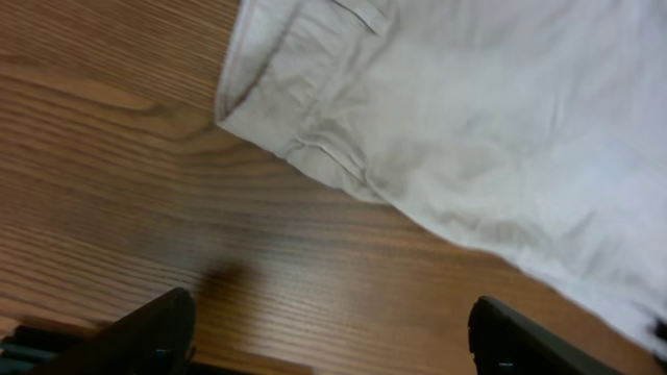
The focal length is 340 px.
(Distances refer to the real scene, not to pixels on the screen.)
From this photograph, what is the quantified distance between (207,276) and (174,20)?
19.3 centimetres

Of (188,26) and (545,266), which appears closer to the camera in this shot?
(188,26)

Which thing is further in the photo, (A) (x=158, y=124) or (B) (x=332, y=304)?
(B) (x=332, y=304)

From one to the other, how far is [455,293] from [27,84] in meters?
0.368

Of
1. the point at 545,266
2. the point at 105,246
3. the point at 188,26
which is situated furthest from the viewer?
the point at 545,266

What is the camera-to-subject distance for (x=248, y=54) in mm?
238

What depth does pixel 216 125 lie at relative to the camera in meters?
0.248

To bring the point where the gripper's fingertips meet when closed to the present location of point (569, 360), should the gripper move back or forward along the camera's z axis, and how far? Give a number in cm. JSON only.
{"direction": "back", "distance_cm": 3.6}

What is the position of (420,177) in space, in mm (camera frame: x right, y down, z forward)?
(64, -8, 252)

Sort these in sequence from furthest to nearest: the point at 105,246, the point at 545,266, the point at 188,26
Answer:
the point at 545,266 > the point at 105,246 > the point at 188,26

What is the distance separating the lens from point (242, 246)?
0.895 feet

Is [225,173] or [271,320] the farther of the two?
[271,320]

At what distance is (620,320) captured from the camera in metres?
0.331

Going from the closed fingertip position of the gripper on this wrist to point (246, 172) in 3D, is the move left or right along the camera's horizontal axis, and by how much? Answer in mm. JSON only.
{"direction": "left", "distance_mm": 66}

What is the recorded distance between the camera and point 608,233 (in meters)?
0.295

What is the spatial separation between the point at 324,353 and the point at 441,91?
244mm

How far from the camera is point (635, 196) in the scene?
290 millimetres

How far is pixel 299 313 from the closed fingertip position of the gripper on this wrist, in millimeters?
213

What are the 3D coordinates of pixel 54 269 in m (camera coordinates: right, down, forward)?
(-0.218, 0.063, 0.261)

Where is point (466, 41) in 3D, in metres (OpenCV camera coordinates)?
(0.096, -0.108, 0.246)

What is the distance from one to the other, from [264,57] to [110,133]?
0.123m

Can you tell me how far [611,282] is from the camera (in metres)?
0.310

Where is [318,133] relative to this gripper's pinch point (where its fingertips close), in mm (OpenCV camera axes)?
(-10, -72, 144)

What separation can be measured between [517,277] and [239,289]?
0.817 ft

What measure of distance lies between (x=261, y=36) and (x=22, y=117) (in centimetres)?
17.5

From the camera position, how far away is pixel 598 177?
27.8 cm

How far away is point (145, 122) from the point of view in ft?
0.794
